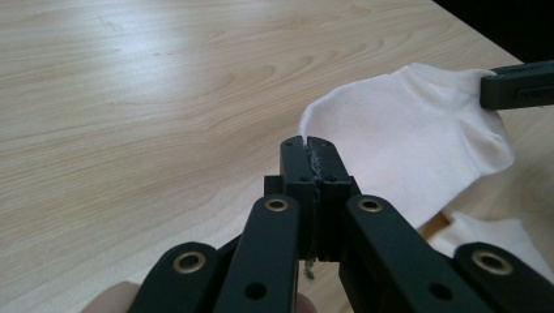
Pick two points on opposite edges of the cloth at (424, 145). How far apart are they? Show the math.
True size: about 8.4 cm
Edge pixels: (378, 76), (457, 193)
Size in the image = sqrt((457 - 378)^2 + (193 - 76)^2) = 141 px
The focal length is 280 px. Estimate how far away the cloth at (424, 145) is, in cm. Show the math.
Distance from the camera = focal length * true size / size in the image = 280 * 8.4 / 141 = 16.7 cm
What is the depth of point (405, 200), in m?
0.151
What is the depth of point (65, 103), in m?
0.185
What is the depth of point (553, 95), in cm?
17.7
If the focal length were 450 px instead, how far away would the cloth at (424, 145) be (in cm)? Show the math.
Distance from the camera = focal length * true size / size in the image = 450 * 8.4 / 141 = 26.8 cm
